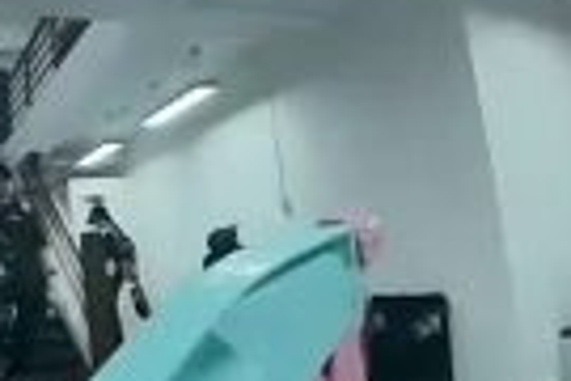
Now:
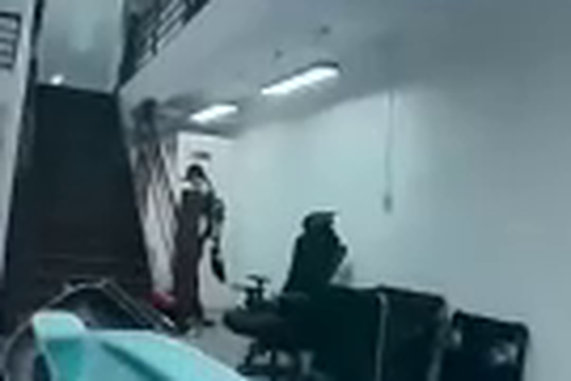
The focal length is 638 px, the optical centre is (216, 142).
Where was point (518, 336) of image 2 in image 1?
[437, 306]
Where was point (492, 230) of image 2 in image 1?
[392, 211]
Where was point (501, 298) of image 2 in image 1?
[414, 274]
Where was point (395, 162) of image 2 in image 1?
[287, 167]
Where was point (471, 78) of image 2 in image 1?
[344, 71]
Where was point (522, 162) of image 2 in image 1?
[407, 141]
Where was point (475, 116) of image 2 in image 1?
[354, 106]
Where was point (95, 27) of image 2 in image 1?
out of view
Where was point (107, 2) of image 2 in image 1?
out of view
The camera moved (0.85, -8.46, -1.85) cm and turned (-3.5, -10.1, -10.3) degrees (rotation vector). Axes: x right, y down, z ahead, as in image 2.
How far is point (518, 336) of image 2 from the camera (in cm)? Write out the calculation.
Match in image 1: (437, 306)
Lens distortion: too large to triangulate
Estimated depth ~ 335.9 cm
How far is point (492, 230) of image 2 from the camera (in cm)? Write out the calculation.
Match in image 1: (392, 211)
Lens distortion: too large to triangulate
Estimated depth ~ 371.2 cm
